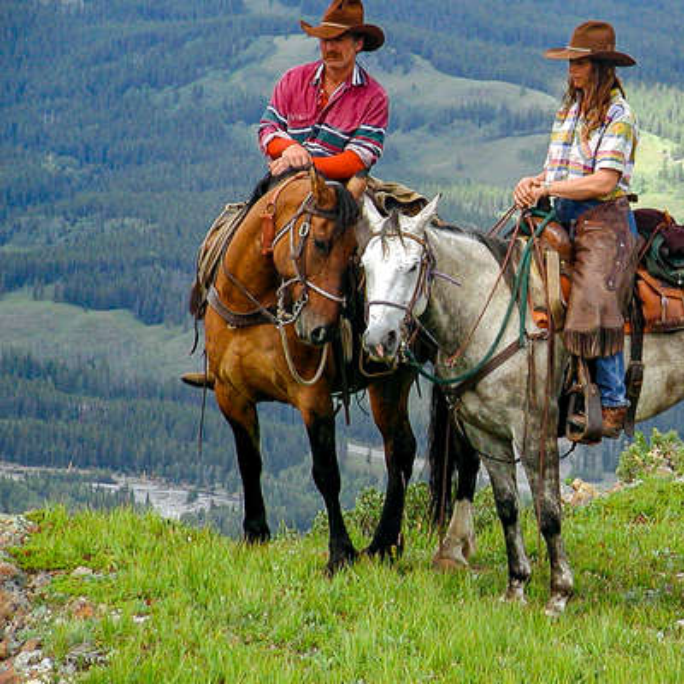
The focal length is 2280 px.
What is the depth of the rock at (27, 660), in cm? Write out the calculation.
Edge pixels: (12, 661), (46, 661)
Real size ≈ 23.4 cm
Size in the image = 46 - 12 = 34 px
Depth = focal length * real size / size in the image = 2280 * 23.4 / 34 = 1569.2 cm
